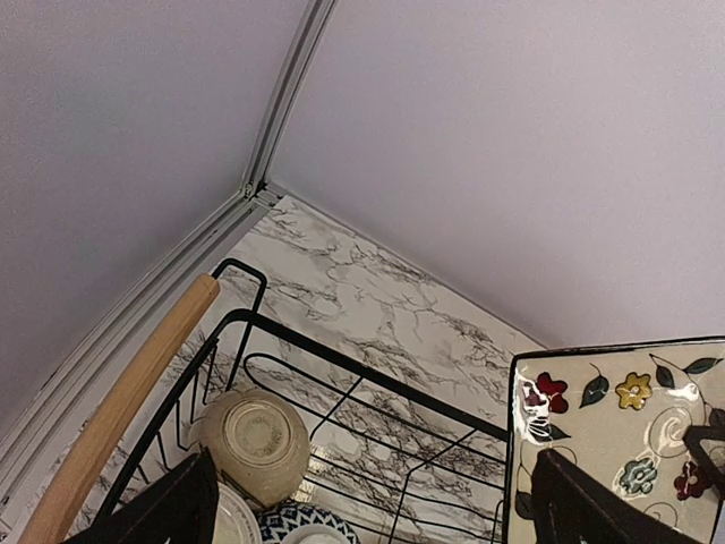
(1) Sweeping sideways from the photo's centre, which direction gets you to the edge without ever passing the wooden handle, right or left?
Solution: right
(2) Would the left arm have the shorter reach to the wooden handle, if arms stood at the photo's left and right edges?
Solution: yes
